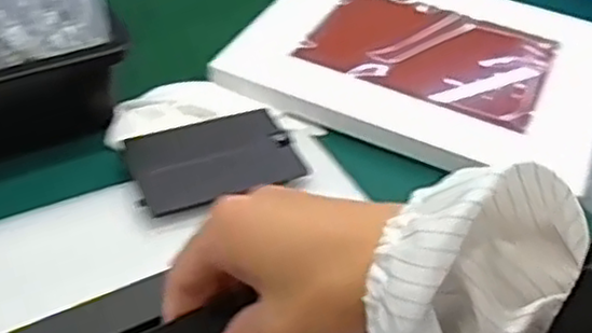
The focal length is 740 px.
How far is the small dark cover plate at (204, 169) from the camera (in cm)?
53.1
